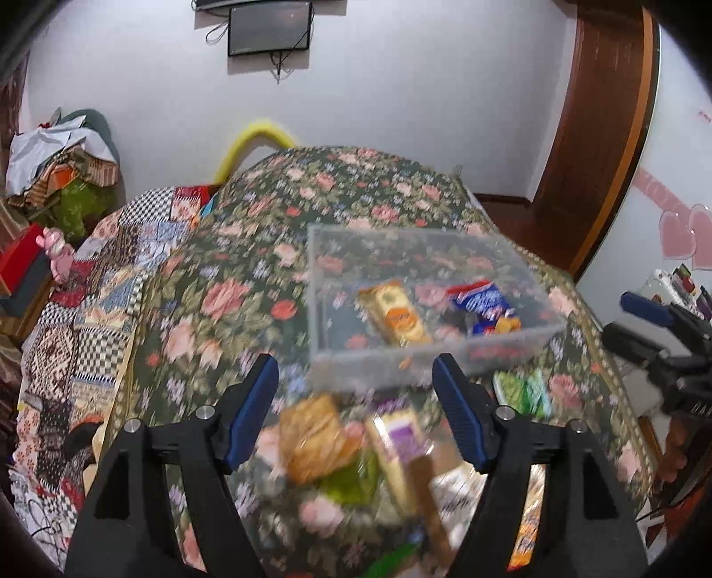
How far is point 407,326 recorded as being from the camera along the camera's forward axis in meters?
0.264

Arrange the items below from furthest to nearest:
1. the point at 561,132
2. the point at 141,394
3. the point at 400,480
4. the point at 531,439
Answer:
the point at 561,132, the point at 141,394, the point at 400,480, the point at 531,439

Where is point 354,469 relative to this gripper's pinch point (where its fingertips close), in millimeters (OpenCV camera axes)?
(-1, 92, 30)

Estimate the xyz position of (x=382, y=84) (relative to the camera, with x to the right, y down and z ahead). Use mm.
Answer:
(139, -1100, 1182)

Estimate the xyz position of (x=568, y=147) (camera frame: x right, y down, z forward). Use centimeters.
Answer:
(159.1, -105.1, 138.8)

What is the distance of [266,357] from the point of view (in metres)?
0.102

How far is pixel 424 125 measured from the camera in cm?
141.6

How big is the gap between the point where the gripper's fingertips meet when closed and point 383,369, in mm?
83

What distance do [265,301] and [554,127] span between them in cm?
239.2

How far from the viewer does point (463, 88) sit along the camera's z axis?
125.1 cm

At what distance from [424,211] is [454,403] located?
554 millimetres

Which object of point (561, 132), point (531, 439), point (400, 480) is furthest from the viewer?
point (561, 132)

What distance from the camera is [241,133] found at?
1187mm

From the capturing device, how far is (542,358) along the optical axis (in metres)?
0.277

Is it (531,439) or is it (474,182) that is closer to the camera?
(531,439)

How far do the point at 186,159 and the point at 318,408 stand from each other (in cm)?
155.3

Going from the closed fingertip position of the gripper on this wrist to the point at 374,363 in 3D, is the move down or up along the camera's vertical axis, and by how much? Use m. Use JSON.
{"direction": "down", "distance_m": 0.021}

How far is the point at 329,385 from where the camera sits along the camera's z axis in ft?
0.698

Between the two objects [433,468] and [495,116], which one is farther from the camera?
[495,116]

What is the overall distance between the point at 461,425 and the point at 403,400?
0.501 ft

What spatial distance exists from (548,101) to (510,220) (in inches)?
42.53

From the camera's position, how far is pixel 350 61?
1.048m

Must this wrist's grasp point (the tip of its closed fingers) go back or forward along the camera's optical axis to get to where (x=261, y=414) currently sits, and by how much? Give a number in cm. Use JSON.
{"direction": "back", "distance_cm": 4.5}

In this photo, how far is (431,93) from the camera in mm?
1260

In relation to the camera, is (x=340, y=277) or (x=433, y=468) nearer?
(x=433, y=468)

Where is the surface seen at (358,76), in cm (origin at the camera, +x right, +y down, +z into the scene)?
(0.9, -110.7, 112.1)

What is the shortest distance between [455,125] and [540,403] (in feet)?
5.699
